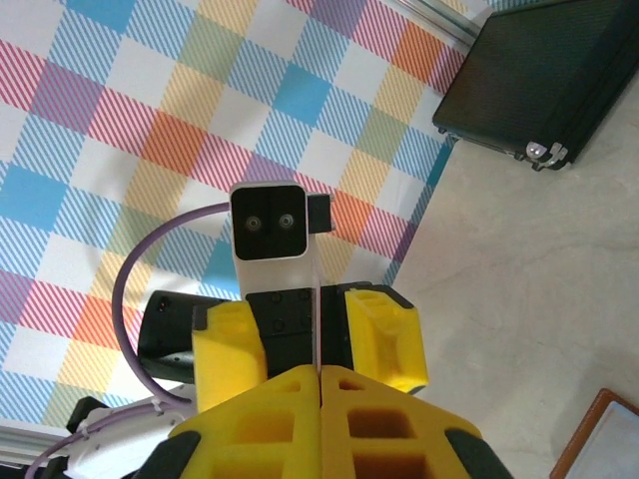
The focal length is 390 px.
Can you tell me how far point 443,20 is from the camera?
2.449ft

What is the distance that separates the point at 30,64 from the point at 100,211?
0.248 meters

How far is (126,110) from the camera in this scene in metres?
0.657

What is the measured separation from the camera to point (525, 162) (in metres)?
0.557

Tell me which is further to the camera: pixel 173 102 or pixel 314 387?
pixel 173 102

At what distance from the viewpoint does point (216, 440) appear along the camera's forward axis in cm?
6.1

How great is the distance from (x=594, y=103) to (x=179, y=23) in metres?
0.622

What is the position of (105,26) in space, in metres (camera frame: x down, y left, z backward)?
(-0.347, 0.339, -0.628)

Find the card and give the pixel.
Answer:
(317,315)

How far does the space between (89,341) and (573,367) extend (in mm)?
748

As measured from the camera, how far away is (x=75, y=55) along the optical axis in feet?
2.053

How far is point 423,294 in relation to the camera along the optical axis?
66.3 cm

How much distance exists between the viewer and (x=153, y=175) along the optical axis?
26.98 inches

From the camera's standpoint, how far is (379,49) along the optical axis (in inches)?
29.44

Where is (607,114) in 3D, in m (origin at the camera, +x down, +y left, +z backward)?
(-0.151, -0.348, -0.462)

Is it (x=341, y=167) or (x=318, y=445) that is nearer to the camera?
(x=318, y=445)

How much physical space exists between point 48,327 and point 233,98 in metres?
0.524

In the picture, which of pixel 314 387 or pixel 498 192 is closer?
pixel 314 387

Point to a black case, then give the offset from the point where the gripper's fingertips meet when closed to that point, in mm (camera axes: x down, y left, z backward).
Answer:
(544, 85), offset (-230, -285, -393)
